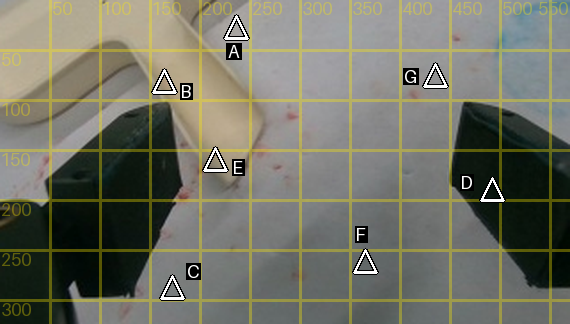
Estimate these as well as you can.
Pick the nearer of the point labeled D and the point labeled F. point labeled D
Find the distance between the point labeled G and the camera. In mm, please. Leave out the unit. 138
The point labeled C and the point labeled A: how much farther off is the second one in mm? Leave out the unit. 39
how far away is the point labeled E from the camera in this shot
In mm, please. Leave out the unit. 148
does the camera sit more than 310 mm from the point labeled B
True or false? False
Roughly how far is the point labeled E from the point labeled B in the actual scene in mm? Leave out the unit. 49
